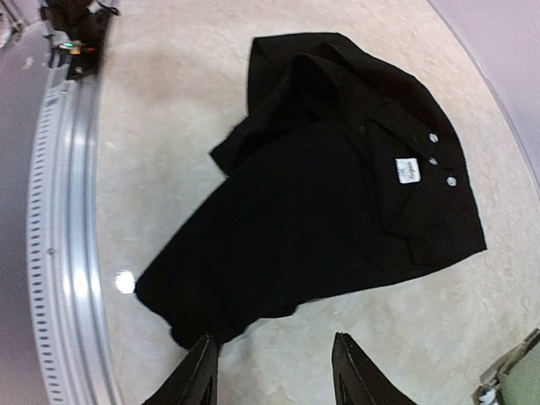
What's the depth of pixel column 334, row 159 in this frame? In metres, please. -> Estimated at 0.334m.
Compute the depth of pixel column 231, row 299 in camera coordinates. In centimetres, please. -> The depth is 28.5cm.
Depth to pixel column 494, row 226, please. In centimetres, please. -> Estimated at 34.2cm.
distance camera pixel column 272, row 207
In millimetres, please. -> Roughly 314mm from the viewpoint.
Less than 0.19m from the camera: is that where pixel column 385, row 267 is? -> no
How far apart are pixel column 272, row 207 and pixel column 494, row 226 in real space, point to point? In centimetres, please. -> Best guess: 33.7cm.
